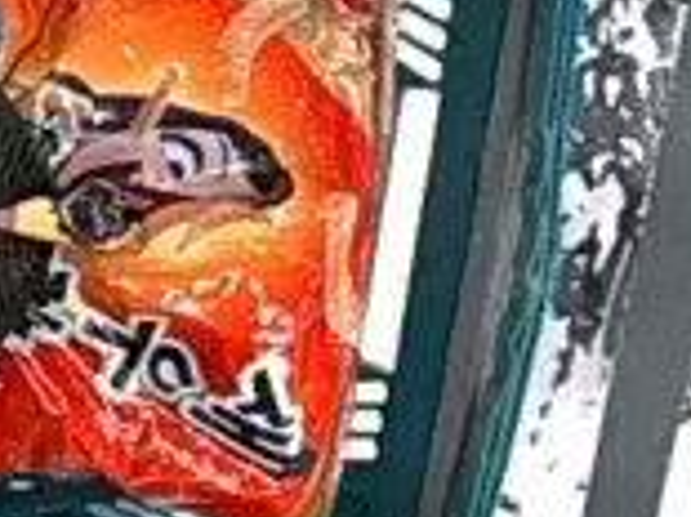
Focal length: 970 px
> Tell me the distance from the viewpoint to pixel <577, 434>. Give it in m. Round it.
2.0
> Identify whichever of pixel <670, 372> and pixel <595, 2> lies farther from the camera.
pixel <670, 372>
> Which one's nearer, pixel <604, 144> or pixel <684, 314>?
pixel <604, 144>
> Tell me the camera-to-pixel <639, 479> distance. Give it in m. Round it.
2.2
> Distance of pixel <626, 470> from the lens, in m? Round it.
2.1
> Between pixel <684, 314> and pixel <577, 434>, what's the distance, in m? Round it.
0.4
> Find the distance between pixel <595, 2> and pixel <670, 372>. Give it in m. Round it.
0.9
